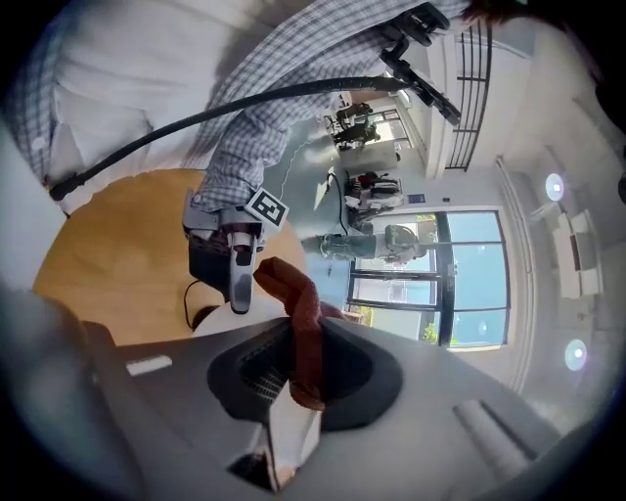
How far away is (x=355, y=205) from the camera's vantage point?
13.114ft

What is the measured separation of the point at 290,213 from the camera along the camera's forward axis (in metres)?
1.94

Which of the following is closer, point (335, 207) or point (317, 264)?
point (317, 264)

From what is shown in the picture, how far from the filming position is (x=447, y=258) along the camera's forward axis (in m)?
2.90

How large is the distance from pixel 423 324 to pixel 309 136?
474.3 cm

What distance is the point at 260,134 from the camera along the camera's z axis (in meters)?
0.19

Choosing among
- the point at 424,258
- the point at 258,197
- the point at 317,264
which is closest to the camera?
the point at 258,197

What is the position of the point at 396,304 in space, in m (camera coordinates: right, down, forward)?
(2.123, 1.446, 3.206)

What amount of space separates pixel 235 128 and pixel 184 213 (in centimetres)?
15.0

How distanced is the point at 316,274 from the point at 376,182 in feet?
10.37

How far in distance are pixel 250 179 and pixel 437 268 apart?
14.159 feet

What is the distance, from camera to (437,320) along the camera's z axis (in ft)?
8.48

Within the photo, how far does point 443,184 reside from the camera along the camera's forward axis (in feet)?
10.39

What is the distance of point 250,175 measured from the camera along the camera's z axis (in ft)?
0.72

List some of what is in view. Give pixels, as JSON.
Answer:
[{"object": "cloth", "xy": [295, 314]}]

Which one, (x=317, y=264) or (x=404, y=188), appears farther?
(x=404, y=188)

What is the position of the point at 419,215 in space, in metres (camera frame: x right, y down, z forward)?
(3.085, -0.867, 3.605)

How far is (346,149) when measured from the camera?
4531 millimetres
